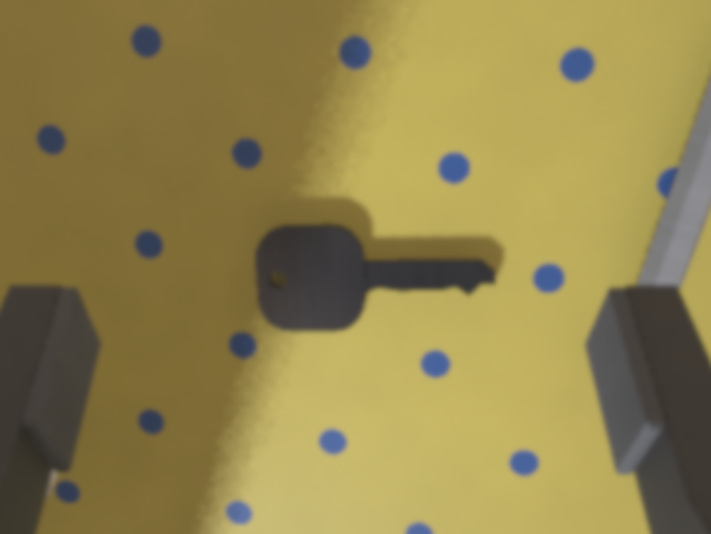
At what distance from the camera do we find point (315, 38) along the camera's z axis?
155 millimetres

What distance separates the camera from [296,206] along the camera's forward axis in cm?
16.5

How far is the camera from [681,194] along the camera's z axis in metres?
0.150

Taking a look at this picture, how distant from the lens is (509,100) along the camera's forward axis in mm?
154

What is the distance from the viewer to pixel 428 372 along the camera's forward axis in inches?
6.77

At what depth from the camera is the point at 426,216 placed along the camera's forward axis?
0.162 meters

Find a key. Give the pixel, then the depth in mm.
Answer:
(343,277), 165 mm

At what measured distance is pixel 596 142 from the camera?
6.10 inches
